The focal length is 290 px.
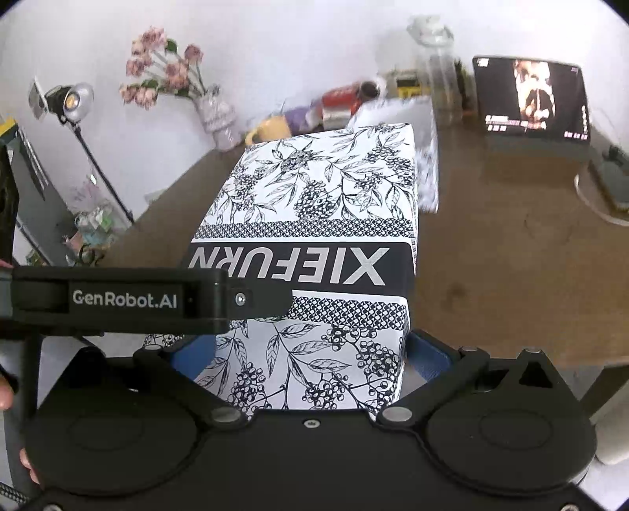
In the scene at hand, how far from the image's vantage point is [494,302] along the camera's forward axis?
9.37 inches

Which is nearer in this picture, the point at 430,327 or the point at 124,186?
the point at 430,327

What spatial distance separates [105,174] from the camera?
134.1 centimetres

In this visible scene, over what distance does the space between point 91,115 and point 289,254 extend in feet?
5.38

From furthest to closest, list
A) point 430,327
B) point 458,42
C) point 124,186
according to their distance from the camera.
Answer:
point 124,186 > point 458,42 > point 430,327

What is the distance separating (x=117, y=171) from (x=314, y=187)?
5.364 ft

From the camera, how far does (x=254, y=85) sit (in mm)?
852

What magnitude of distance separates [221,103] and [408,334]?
0.93 metres

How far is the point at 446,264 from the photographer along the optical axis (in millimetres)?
287

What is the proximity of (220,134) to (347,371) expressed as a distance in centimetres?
91.8

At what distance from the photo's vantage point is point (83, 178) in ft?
4.85

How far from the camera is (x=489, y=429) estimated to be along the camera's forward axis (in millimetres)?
44

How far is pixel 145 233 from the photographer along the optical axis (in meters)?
0.64

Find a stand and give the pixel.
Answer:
(72, 102)

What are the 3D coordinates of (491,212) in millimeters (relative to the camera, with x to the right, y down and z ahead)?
(220, -56, 304)

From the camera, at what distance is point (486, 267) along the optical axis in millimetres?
264

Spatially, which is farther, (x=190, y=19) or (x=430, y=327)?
(x=190, y=19)

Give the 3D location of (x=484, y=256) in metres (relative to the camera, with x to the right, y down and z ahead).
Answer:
(0.185, -0.002, 0.272)
